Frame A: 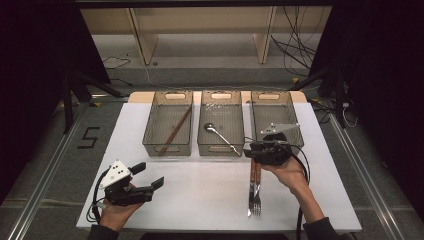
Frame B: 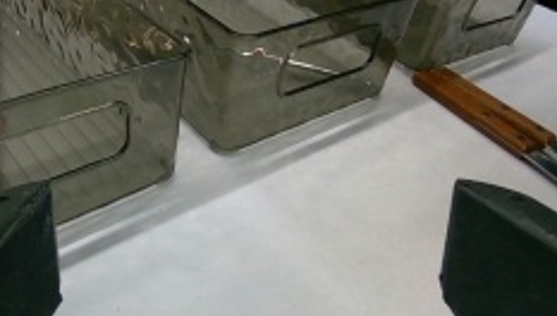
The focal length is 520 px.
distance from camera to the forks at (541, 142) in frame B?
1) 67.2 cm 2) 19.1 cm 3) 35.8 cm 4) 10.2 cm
3)
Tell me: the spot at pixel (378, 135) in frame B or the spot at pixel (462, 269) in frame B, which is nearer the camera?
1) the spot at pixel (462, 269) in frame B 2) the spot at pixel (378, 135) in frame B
1)
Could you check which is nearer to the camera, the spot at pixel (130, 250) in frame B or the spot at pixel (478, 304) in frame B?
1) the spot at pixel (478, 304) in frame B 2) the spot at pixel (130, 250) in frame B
1)
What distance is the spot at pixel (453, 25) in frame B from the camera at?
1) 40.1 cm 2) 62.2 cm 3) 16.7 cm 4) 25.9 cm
1)
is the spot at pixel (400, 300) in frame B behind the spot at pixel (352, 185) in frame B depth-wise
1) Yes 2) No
2)
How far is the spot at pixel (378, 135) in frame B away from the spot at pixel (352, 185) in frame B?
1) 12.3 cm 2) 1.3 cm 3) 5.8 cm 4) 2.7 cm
3)
